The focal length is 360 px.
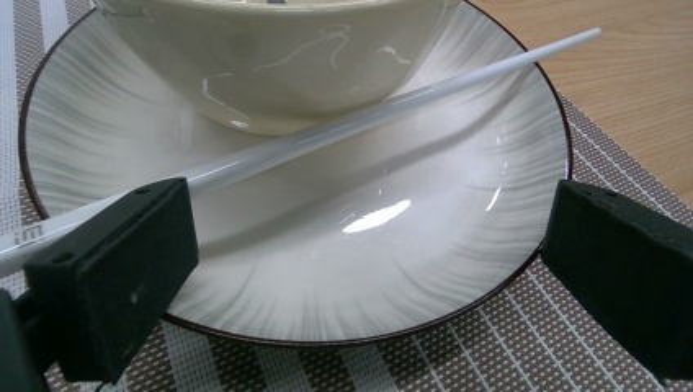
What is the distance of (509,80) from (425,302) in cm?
10.7

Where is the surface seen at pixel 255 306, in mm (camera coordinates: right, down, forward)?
(-24, 30, 95)

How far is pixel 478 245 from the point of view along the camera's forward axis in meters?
0.113

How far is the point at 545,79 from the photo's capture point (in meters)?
0.139

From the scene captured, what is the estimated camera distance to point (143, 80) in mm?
143

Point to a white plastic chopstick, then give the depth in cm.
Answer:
[368, 123], 11.5 cm

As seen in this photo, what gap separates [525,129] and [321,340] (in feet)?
0.367

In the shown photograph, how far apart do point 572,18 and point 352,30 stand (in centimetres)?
22.7

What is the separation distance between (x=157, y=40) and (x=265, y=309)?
2.85 inches

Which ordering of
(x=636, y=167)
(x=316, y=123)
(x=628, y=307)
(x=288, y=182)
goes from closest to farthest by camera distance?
(x=628, y=307) < (x=316, y=123) < (x=288, y=182) < (x=636, y=167)

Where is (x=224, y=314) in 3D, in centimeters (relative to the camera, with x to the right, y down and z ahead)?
(-3.0, 2.9, 8.6)

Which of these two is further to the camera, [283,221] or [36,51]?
[36,51]

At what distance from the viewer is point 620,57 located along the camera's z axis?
0.696ft

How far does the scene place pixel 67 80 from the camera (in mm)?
119

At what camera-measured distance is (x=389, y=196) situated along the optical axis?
133 mm

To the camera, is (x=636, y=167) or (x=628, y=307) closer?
(x=628, y=307)

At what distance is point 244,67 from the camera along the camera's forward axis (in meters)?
0.086

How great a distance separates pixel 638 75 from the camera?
204mm
